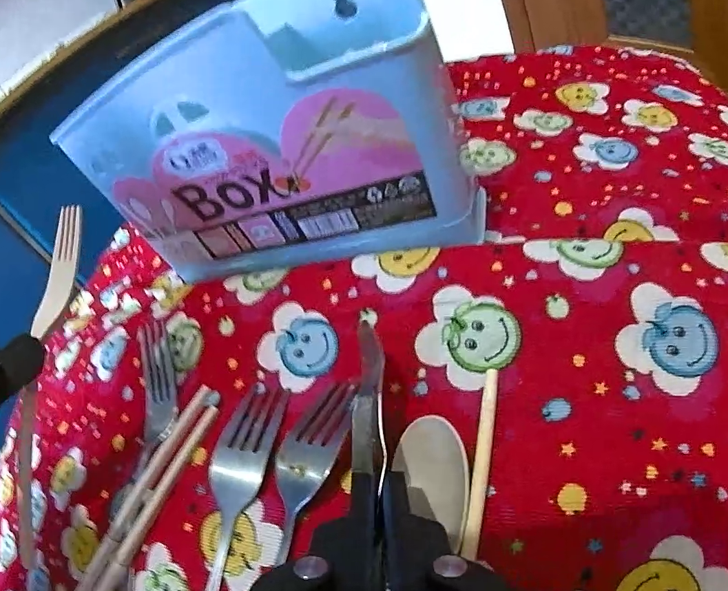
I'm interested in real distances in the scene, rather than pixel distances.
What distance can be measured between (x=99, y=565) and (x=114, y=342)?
14.5 cm

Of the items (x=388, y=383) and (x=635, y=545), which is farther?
(x=388, y=383)

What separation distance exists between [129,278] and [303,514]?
11.30 inches

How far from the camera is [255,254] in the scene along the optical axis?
8.41 inches

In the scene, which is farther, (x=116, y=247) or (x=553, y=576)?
(x=116, y=247)

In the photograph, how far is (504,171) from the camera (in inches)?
8.95

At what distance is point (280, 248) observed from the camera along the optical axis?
0.21 metres

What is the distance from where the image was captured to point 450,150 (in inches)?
6.32

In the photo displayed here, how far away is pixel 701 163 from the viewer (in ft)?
0.57

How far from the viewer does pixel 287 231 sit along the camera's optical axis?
0.647 ft

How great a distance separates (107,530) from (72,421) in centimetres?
9.9

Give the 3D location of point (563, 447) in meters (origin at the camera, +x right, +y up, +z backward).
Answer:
(0.061, -0.044, -0.112)

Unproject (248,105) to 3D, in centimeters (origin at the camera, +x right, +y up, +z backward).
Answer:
(-4.3, 7.4, -14.5)

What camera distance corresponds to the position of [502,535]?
0.338ft

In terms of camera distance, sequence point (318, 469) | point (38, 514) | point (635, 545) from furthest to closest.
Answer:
1. point (38, 514)
2. point (318, 469)
3. point (635, 545)

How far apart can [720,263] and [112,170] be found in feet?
0.90

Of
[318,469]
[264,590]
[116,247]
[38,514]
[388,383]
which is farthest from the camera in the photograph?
[116,247]

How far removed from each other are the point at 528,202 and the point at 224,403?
178 millimetres

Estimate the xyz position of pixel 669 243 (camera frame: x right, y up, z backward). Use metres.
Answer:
(0.120, 0.027, -0.136)

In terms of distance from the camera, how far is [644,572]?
0.08 meters

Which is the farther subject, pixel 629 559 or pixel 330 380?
pixel 330 380

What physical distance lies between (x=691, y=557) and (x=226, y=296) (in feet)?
0.73

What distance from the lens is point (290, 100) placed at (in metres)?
0.14
